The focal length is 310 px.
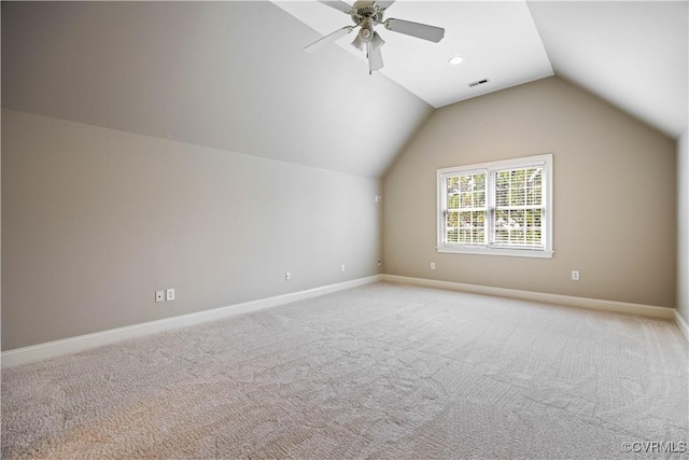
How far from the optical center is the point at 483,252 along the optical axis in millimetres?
5340

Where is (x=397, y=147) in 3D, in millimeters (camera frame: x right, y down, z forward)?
(1034, -1609, 6113)

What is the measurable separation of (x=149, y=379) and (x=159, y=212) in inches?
72.5

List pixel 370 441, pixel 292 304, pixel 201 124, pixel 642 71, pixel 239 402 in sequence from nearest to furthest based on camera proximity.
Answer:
pixel 370 441 → pixel 239 402 → pixel 642 71 → pixel 201 124 → pixel 292 304

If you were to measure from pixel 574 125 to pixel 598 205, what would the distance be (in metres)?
1.18

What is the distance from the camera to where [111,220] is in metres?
3.19

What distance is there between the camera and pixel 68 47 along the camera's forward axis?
2541 millimetres

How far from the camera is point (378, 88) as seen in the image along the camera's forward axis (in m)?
4.64

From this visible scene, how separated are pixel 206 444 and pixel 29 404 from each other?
1.36m

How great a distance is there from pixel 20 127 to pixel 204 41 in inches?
68.1

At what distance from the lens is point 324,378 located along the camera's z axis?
240 cm

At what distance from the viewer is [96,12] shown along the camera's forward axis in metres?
2.42

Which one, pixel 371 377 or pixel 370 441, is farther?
pixel 371 377

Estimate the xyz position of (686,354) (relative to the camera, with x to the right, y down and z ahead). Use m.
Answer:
(3.05, 1.11, 2.81)

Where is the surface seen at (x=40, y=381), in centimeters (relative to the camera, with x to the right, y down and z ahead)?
(-228, 114, 236)

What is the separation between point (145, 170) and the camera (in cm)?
343

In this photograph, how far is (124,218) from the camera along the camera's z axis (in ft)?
10.7

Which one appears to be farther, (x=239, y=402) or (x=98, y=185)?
(x=98, y=185)

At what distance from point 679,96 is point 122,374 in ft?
17.4

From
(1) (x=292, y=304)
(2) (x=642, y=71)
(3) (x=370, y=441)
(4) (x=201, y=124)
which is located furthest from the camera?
(1) (x=292, y=304)

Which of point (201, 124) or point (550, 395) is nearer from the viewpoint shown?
point (550, 395)

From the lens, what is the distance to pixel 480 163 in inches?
211

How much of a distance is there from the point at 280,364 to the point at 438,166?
4.57 metres
